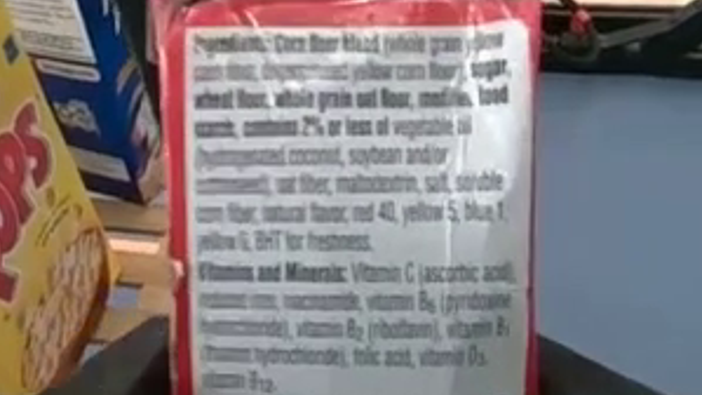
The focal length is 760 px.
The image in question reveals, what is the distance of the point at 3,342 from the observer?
0.21 m

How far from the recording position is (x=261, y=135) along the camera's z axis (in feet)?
0.25

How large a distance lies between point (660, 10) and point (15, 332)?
1.967 feet

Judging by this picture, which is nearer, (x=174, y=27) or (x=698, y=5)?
(x=174, y=27)

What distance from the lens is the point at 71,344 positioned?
24.5 cm

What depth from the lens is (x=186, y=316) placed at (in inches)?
3.09

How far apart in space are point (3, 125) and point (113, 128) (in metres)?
0.07

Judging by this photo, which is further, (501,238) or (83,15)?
(83,15)

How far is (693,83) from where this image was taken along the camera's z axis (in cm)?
61.7

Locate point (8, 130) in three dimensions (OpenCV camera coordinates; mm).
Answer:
(-97, -19, 205)

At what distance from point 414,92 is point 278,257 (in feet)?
0.07

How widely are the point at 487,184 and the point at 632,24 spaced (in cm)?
63.0

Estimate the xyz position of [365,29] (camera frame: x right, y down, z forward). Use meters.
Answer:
(0.001, -0.016, 0.075)

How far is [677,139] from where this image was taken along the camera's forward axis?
576 mm

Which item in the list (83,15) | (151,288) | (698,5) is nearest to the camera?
(83,15)

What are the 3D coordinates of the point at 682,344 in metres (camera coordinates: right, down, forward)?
(0.186, 0.084, 0.454)

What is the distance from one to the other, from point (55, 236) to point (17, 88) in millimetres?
49

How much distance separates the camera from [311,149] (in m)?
0.08

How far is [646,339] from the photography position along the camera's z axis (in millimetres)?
458

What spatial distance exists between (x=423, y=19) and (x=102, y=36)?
205mm

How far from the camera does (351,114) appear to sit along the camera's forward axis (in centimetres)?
7.6

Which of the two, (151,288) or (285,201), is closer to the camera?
(285,201)

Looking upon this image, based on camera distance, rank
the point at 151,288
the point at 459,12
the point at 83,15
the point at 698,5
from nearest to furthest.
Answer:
the point at 459,12, the point at 83,15, the point at 151,288, the point at 698,5
